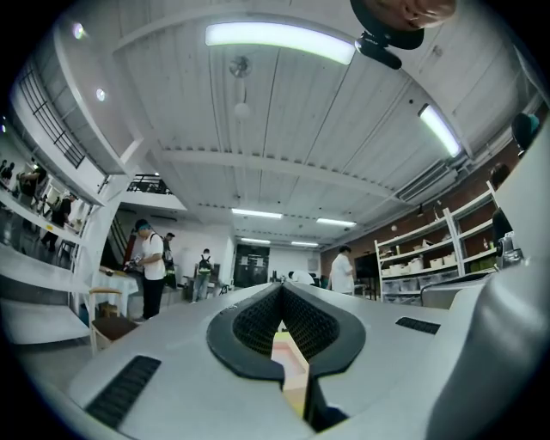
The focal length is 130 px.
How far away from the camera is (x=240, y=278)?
4925mm

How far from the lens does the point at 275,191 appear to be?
9.743 feet

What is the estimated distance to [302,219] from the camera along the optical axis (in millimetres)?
4284

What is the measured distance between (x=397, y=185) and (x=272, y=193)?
299.9cm

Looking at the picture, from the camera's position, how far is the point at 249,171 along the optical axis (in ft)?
7.880

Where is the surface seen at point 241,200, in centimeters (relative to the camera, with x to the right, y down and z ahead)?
(-102.1, -50.2, 336.9)

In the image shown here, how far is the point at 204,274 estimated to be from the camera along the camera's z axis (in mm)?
3226

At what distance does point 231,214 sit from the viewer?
4.119 meters

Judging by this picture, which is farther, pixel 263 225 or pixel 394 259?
pixel 263 225

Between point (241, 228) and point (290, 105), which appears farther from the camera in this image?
point (241, 228)

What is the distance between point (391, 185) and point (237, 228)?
5339mm

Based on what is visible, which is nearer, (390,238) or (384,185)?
(384,185)

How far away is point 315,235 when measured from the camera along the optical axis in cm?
566.9

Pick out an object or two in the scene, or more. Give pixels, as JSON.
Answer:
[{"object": "pink file", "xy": [288, 354]}]

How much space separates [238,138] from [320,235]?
16.858 ft

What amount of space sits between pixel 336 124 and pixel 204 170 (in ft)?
8.161

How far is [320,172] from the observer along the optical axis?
2.204 metres

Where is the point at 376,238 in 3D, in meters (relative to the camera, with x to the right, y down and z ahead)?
(3.316, 0.650, 3.820)
